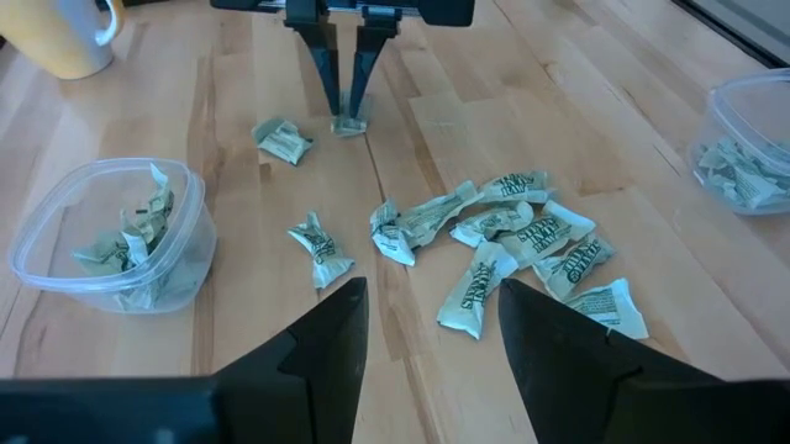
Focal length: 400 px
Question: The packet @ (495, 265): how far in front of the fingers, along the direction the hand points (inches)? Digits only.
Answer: 4.7

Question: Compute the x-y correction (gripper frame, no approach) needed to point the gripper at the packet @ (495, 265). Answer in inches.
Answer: 1.8 to the right, then 1.9 down

